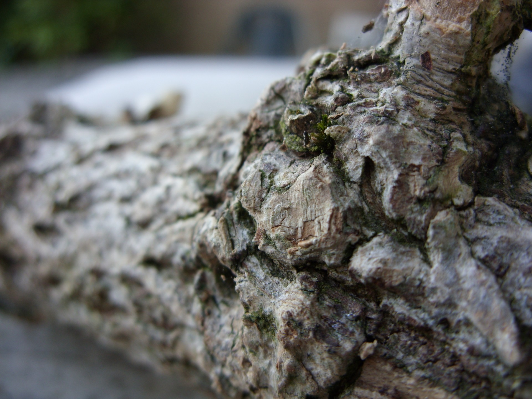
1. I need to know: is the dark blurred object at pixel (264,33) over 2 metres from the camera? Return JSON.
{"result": true}
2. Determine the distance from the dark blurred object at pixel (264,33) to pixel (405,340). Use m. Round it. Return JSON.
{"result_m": 3.0}
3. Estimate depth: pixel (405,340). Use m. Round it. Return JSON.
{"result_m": 1.4}
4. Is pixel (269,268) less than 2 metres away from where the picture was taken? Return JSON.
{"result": true}
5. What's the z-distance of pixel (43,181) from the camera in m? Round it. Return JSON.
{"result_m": 1.9}
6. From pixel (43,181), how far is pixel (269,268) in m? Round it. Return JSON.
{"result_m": 0.9}
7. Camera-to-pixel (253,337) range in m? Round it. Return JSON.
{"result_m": 1.5}
